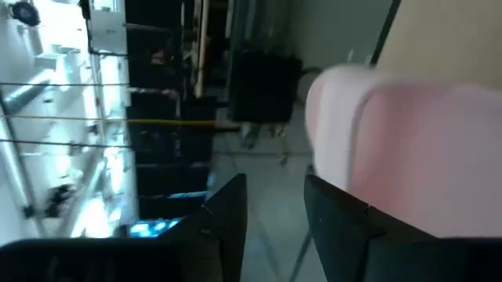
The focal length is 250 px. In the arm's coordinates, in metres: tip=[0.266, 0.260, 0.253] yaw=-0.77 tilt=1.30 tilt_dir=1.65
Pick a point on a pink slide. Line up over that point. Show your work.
Pink slide: at (408, 149)
Where the gripper would land: (426, 196)
Error right in the picture ~ 0.002 m
Error up in the picture ~ 0.025 m
Picture right, in the arm's axes = (cos(yaw), sin(yaw)) = (cos(-0.77), sin(-0.77)) = (0.718, -0.696)
Picture up, in the arm's axes = (-sin(yaw), cos(yaw)) = (0.696, 0.718)
Move = error right * picture right + error up * picture up = 0.002 * (0.718, -0.696) + 0.025 * (0.696, 0.718) = (0.019, 0.017) m
Target = tip + move = (0.266, 0.260) + (0.019, 0.017) = (0.285, 0.277) m
Length of the move = sqrt(0.019**2 + 0.017**2) = 0.025 m
Lined up to begin with (within 0.02 m)? 0.025 >= 0.02, so no
